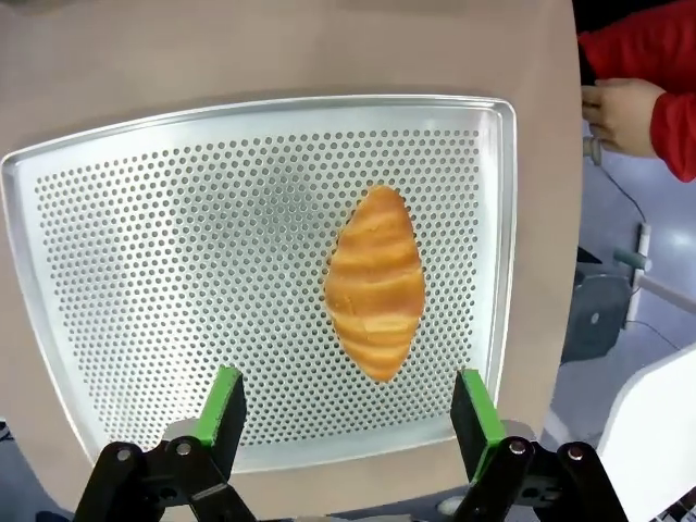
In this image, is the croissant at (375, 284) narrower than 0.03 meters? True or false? false
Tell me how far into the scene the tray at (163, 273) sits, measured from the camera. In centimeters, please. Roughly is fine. About 27 centimeters.
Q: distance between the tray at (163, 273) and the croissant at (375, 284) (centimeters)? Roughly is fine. Roughly 16 centimeters.
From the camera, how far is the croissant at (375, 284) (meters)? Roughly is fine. 0.25 meters from the camera.
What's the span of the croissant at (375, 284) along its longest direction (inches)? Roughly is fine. Probably 5 inches.
